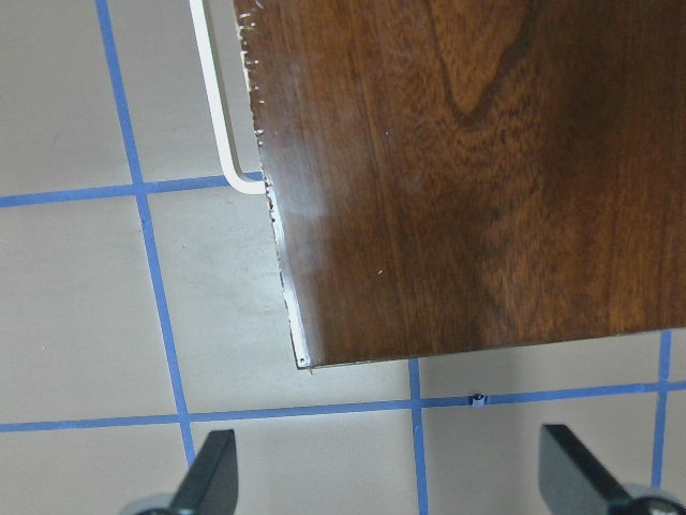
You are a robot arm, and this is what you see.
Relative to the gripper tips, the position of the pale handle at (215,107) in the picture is higher.
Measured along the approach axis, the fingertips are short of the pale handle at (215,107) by 15 centimeters.
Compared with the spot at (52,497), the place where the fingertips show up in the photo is higher.
